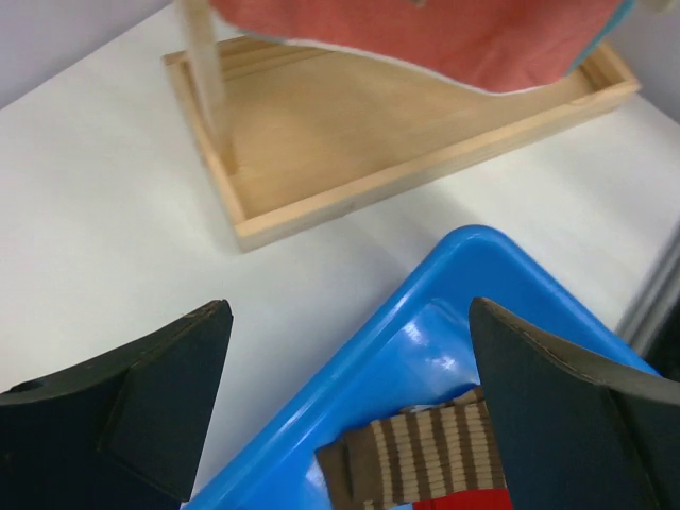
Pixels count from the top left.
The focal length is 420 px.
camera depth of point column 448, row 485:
38.1 cm.
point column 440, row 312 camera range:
46.4 cm.
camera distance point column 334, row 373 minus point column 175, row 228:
-14.4 cm.
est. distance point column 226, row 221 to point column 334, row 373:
23.7 cm.
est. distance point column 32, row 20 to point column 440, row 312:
54.4 cm.
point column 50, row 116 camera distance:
47.9 cm.
